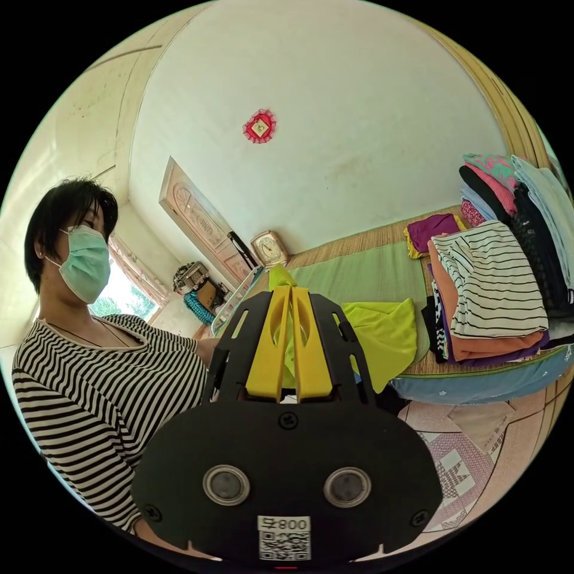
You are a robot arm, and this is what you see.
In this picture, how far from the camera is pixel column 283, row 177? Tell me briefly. Depth: 961 mm.
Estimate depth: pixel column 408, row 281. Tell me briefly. The camera is 544 mm from pixel column 408, row 281.
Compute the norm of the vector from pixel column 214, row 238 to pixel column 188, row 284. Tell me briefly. My estimate is 827 mm.
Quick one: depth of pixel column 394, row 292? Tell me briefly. Approximately 558 mm.
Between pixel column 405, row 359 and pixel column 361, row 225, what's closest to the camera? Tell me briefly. Pixel column 405, row 359 is closer.
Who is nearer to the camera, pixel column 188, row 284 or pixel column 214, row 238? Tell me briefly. pixel column 214, row 238
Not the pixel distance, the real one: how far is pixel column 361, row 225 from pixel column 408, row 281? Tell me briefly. About 584 mm apart.
